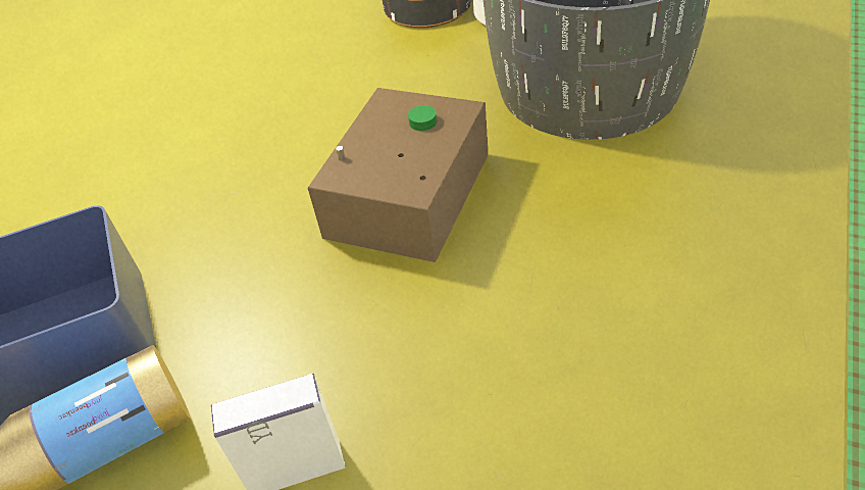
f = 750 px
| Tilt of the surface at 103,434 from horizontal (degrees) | 62 |
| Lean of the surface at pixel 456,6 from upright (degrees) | 0 |
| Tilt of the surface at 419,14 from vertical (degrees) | 0 |
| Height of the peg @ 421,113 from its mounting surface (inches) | 0.3 |
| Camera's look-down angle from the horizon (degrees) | 46 |
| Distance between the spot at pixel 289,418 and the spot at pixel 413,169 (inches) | 7.6 |
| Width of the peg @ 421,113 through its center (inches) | 0.8 |
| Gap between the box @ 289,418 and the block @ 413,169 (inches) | 5.4 |
